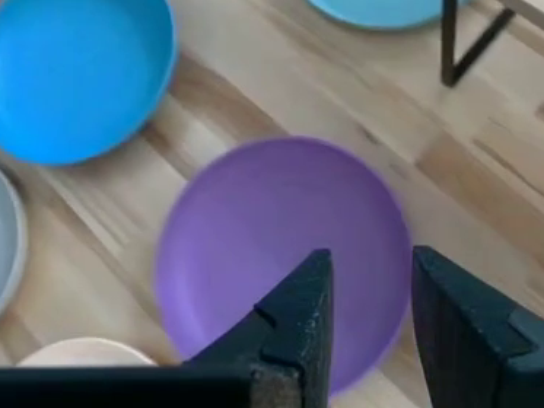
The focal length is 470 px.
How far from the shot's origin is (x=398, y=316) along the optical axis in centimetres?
33.1

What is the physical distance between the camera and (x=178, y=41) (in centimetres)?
44.3

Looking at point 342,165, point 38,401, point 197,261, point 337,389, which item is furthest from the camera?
point 197,261

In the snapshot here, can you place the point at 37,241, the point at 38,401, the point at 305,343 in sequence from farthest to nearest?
the point at 37,241, the point at 305,343, the point at 38,401

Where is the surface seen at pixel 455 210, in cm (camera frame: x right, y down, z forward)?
(14.0, 0.5, 34.7)

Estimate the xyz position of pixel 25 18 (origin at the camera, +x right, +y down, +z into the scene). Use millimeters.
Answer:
(-233, -178, 473)

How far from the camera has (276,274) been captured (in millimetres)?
373

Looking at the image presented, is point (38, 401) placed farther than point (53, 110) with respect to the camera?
No

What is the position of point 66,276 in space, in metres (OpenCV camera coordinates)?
(-0.174, 0.061, 0.429)

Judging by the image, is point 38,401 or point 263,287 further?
point 263,287

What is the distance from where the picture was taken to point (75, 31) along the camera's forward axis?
0.468 metres

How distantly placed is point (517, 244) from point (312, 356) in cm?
31.8

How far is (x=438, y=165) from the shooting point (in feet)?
1.169

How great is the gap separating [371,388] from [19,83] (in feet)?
1.361

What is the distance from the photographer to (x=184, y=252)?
0.388 metres

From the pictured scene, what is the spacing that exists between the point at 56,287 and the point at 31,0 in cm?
27.2

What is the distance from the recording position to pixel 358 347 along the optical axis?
0.341m

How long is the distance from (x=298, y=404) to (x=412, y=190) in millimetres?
325

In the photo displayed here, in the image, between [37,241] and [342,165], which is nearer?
[342,165]

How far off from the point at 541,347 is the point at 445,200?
0.308 metres

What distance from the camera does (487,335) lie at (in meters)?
0.064

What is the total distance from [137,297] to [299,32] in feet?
0.865

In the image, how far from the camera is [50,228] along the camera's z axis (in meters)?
0.443
